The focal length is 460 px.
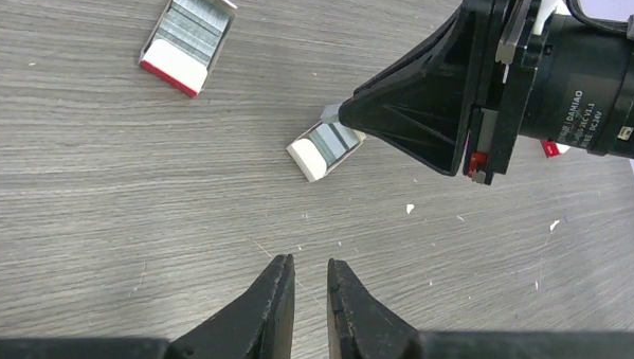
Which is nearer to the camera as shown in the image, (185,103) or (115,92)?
(115,92)

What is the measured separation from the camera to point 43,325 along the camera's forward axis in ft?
0.680

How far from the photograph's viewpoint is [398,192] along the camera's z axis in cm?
37.3

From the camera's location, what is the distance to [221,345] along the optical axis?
7.4cm

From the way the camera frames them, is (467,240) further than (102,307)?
Yes

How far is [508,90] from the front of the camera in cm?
19.0

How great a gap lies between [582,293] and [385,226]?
30.5 centimetres

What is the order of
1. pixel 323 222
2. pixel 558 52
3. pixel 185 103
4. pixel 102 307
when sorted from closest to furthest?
pixel 558 52 < pixel 102 307 < pixel 185 103 < pixel 323 222

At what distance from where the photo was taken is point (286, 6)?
0.359 meters

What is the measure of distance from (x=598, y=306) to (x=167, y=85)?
1.720 feet

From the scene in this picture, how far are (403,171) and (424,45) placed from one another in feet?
0.496

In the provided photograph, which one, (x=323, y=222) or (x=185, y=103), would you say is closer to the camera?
(x=185, y=103)

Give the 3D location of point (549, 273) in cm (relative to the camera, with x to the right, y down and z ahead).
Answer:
(24.7, 10.0, 47.6)

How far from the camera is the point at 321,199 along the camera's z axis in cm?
32.5

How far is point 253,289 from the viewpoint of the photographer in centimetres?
10.7

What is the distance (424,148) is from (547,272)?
0.995 feet

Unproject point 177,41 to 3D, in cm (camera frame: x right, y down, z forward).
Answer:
(-8.4, -8.2, 28.0)

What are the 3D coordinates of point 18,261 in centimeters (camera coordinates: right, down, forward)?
(-14.0, 3.8, 20.9)

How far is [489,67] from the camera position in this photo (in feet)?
0.639

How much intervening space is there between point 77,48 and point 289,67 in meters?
0.142

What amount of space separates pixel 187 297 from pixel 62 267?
0.065m

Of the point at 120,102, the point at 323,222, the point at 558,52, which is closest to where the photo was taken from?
the point at 558,52

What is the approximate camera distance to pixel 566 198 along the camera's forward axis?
54.2cm
